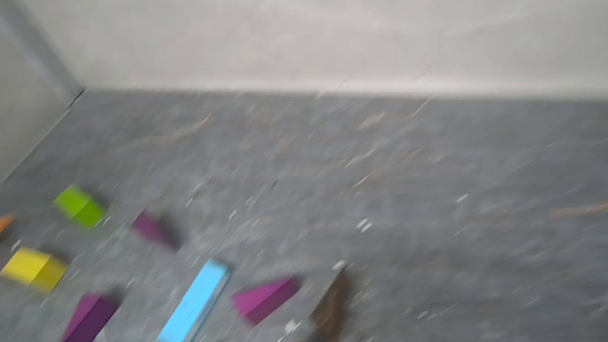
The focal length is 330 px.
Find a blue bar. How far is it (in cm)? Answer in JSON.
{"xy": [185, 322], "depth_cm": 33.2}
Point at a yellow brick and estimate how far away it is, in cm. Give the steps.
Position in the image: (35, 269)
Edges: (11, 259), (60, 279)
Size in pixels = √((60 - 11)² + (279 - 259)²) = 53 px
True size ≈ 6.2 cm
Distance from the camera = focal length × true size / size in pixels = 330 × 6.2 / 53 = 38.6 cm
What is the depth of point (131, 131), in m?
0.56
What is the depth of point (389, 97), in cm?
47.6
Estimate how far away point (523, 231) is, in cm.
32.8
